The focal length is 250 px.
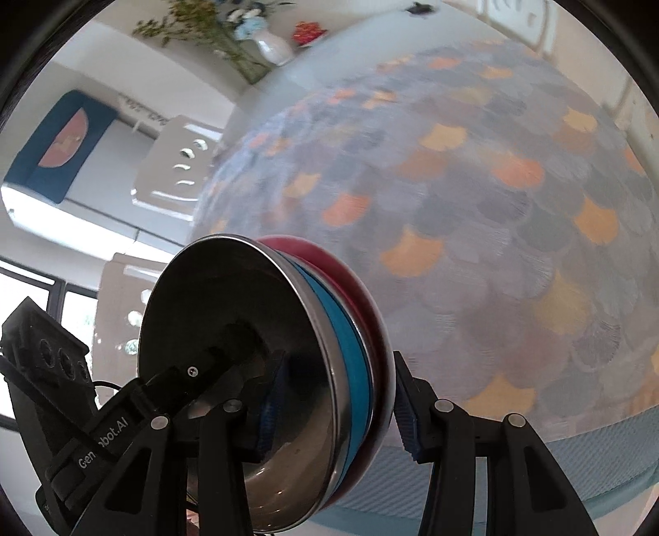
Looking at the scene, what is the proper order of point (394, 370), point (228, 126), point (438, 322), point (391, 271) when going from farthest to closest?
point (228, 126)
point (391, 271)
point (438, 322)
point (394, 370)

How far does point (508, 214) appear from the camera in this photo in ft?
0.565

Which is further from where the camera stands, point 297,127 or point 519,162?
point 297,127

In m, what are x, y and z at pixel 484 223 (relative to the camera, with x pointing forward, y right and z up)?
(0.184, 0.131, 0.060)

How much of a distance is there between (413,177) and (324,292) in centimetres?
20.1

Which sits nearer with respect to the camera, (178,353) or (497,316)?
(178,353)

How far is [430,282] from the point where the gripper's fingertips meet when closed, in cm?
11.7

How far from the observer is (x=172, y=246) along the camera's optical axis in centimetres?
99.1

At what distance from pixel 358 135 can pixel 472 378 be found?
30.6 cm

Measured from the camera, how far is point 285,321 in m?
0.124

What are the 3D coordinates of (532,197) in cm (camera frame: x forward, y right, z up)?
(16.1, 17.8, 8.4)

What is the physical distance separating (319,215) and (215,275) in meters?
0.187

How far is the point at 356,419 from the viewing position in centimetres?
7.9

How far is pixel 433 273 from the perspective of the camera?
0.201m

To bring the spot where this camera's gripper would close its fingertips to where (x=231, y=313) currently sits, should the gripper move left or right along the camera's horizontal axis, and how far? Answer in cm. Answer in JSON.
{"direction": "left", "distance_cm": 5.6}

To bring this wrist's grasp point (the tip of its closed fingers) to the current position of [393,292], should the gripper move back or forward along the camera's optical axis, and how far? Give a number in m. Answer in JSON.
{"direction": "forward", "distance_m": 0.086}

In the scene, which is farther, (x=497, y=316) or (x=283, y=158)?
(x=283, y=158)

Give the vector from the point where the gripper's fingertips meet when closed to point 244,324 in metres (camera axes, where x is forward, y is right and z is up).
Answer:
(0.004, -0.049, 0.019)

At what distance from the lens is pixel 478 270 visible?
180 millimetres

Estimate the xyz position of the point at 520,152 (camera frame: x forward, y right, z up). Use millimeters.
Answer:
(170, 187, 139)

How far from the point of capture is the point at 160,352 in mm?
123

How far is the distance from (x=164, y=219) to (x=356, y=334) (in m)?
1.219

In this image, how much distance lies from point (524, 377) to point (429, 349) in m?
0.083

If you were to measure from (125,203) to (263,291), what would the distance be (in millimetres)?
1142

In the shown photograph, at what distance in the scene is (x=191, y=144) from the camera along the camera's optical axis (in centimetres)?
60.5

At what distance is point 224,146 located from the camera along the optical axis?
54.6 cm

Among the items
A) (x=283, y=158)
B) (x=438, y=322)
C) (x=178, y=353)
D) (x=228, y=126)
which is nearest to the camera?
(x=178, y=353)
